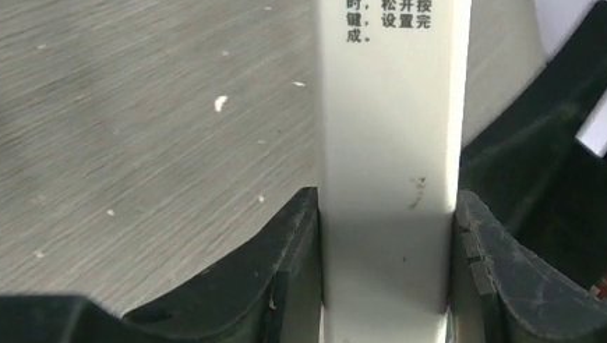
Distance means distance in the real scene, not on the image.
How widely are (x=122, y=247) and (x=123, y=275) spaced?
0.013 m

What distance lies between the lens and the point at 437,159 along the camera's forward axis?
4.51 inches

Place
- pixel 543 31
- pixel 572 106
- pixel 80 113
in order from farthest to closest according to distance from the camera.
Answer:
pixel 543 31 → pixel 80 113 → pixel 572 106

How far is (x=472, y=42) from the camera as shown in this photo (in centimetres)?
57.0

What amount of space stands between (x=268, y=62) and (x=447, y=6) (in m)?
0.269

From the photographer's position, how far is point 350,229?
0.125 metres

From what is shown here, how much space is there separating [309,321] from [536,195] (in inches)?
4.62

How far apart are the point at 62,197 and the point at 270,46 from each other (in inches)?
5.80

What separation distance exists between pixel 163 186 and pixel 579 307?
26.0 cm

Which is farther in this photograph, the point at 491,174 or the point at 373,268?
the point at 491,174

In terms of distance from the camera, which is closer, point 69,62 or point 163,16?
point 69,62

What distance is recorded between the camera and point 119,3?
288 millimetres

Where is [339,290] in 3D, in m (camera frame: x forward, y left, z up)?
(0.132, -0.008, -0.026)

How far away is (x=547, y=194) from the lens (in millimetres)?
208

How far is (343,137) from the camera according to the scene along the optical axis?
0.379 feet

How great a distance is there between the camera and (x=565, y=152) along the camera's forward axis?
202 millimetres

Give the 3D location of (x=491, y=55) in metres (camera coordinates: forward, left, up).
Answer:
(0.608, -0.198, 0.122)

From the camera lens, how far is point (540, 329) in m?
0.061

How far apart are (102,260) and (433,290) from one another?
0.653ft

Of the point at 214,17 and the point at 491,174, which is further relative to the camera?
the point at 214,17

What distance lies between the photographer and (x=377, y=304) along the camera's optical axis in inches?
5.20

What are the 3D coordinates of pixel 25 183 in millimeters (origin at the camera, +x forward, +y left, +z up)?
(262, 110, -4)

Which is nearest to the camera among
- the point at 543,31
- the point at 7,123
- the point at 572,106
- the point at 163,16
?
the point at 572,106
